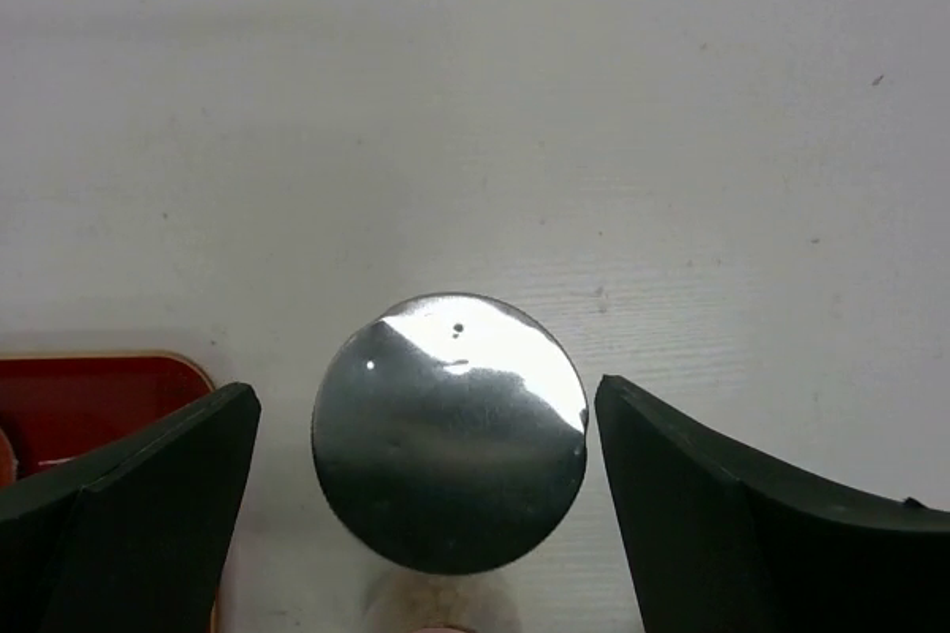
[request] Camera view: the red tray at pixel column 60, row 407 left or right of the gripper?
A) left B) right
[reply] A
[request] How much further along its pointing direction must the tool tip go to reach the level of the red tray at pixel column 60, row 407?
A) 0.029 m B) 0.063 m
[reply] B
